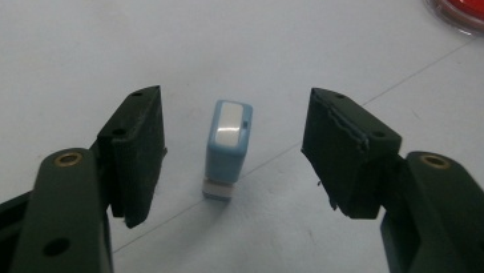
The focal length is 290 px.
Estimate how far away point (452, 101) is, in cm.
17.6
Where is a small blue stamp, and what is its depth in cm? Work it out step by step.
Pixel: (229, 149)
Endpoints: (206, 146), (246, 154)
Size in the image = sqrt((246 - 206)^2 + (154 - 146)^2) = 41 px
Physical size ≈ 1.4 cm
Distance from the camera = focal length * physical size / size in the image = 290 * 1.4 / 41 = 9.9 cm
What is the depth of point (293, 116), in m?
0.171
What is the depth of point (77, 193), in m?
0.064
